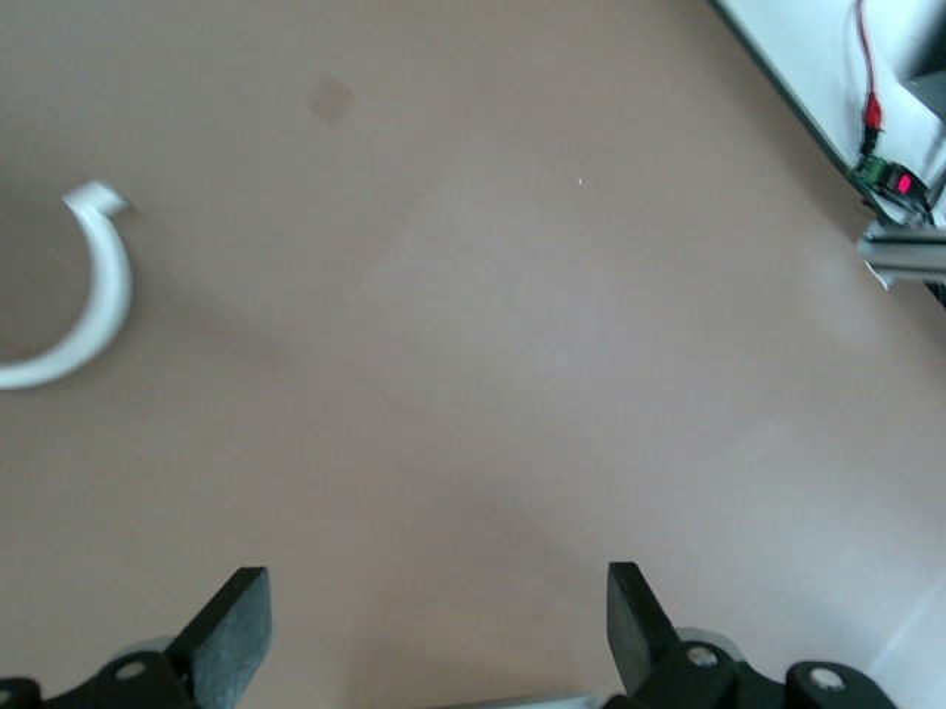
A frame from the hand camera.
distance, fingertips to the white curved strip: 38 centimeters
